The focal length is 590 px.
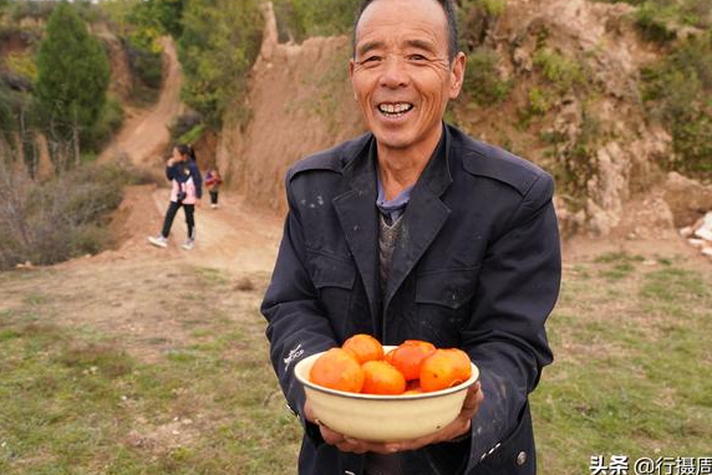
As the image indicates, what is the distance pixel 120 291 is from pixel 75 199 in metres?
4.80

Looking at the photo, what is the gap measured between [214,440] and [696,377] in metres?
3.89

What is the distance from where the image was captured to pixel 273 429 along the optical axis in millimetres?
4018

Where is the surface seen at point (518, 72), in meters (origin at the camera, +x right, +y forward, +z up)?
(2.93, 10.59, 2.98)

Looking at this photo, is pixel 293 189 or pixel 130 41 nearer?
pixel 293 189

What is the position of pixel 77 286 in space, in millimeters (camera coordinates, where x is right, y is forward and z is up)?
(-3483, 7377, -615)

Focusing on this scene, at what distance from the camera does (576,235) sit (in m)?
9.74

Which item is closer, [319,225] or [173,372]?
[319,225]

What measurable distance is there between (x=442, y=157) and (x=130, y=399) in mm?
3551

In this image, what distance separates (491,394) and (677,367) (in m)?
4.56

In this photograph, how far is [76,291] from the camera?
7143 mm

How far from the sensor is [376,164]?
1.81 meters

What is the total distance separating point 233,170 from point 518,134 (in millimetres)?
8715

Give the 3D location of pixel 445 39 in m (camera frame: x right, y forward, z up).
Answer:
(0.26, 1.68, 0.57)

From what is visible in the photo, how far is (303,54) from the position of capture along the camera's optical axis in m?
14.1

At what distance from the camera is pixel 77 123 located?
18.9 meters

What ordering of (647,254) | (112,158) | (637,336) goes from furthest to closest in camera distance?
(112,158) → (647,254) → (637,336)

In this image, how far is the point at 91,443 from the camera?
12.2ft

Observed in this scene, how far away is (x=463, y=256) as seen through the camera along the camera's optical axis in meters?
1.60

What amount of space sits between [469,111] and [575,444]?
7822 millimetres

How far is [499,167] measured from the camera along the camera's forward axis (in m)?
1.64

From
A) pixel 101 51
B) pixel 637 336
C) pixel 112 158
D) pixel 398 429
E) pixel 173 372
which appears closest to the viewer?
pixel 398 429

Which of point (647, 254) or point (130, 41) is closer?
point (647, 254)
